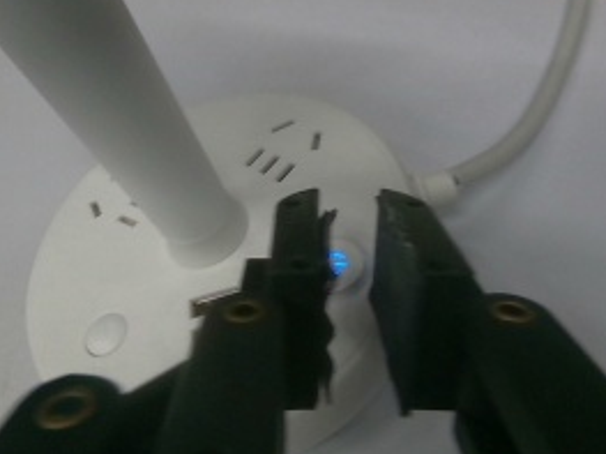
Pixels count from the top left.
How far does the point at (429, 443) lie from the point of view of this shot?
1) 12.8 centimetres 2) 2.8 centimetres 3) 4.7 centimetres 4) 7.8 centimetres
1
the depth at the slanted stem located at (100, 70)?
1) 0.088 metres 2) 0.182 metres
1
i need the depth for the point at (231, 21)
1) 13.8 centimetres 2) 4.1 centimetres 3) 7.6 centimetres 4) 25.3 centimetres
4
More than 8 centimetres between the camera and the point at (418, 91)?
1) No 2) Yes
2
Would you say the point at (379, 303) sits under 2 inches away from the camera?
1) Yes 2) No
2
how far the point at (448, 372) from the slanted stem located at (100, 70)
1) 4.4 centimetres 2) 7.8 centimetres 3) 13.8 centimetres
2
